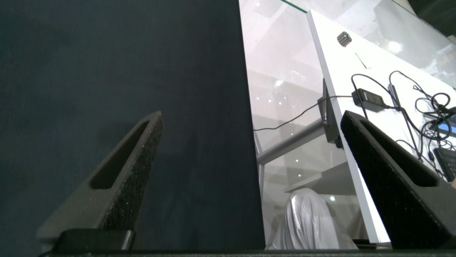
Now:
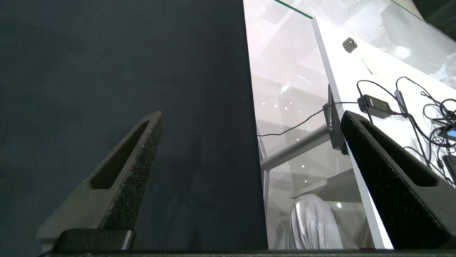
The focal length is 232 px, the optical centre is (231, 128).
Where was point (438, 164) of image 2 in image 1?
[429, 157]
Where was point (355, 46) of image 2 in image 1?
[350, 40]
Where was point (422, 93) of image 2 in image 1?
[414, 87]
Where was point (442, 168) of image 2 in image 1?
[432, 161]
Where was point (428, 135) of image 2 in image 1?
[420, 128]
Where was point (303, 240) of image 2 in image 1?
[299, 234]
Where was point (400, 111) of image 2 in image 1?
[393, 104]
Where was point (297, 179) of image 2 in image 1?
[291, 173]
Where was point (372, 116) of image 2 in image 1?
[367, 110]
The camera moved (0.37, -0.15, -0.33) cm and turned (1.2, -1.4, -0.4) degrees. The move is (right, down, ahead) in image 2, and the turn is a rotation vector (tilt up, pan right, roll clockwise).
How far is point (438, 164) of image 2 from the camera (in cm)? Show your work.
Match in image 1: (429, 157)
Lens distortion: small
Corrected for the turn = (429, 157) rotated by (-1.2, 1.4, 0.4) degrees = (439, 164)
Shift in x = 439 − 438 = 1 px, too small to triangulate
Depth by eye ≈ 79.0 cm
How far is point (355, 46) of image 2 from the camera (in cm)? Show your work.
Match in image 1: (350, 40)
Lens distortion: small
Corrected for the turn = (350, 40) rotated by (-1.2, 1.4, 0.4) degrees = (357, 45)
Shift in x = 357 − 355 = 2 px, too small to triangulate
Depth by eye ≈ 86.7 cm
